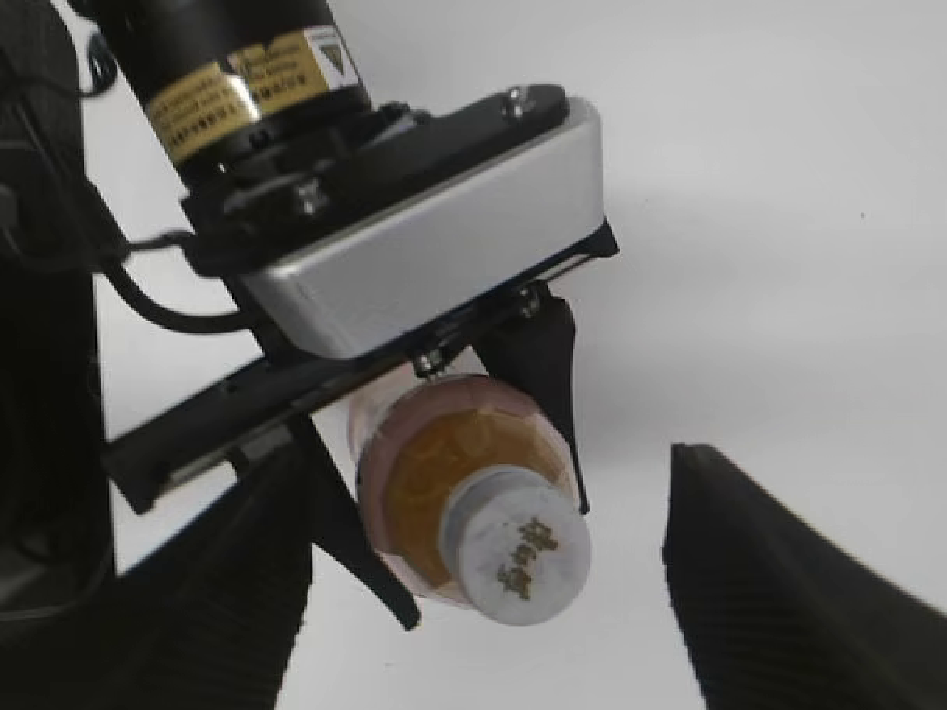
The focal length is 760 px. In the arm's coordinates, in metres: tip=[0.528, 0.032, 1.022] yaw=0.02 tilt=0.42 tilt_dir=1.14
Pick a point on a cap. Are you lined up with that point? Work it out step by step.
Cap: pixel (514, 564)
Spot straight below the gripper: (427, 424)
Gap right in the image ≈ 0.013 m
Gap up in the image ≈ -0.022 m
Image right, in the arm's axes = (cos(yaw), sin(yaw)) = (cos(0.02), sin(0.02)) = (1.000, 0.020)
Image up, in the arm's axes = (-sin(yaw), cos(yaw)) = (-0.020, 1.000)
Move = gap right * image right + gap up * image up = 0.013 * (1.000, 0.020) + (-0.022) * (-0.020, 1.000) = (0.013, -0.022) m
Target = tip + move = (0.528, 0.032) + (0.013, -0.022) = (0.541, 0.010) m
Length of the move = sqrt(0.013^2 + (-0.022)^2) = 0.026 m
Lined up (within 0.02 m)? 0.026 >= 0.02, so no
